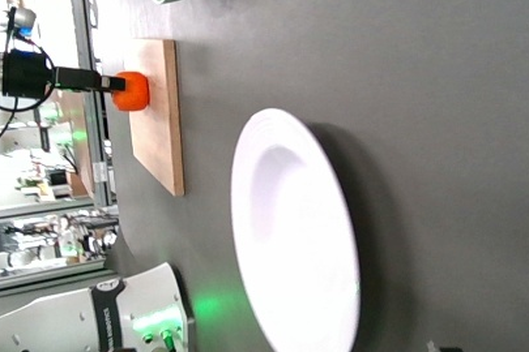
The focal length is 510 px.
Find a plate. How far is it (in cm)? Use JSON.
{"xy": [290, 220], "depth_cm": 44.6}
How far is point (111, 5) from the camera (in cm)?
111.1
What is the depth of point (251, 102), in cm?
51.3
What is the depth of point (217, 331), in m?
0.73
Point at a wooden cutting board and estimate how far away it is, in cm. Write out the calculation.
Position in the image: (154, 125)
Edge pixels: (149, 40), (157, 179)
Size in the image = sqrt((157 - 149)**2 + (179 - 40)**2) = 139 px
Physical size ~ 22.9 cm
Depth = focal length * physical size / size in the image = 510 * 22.9 / 139 = 84.0 cm
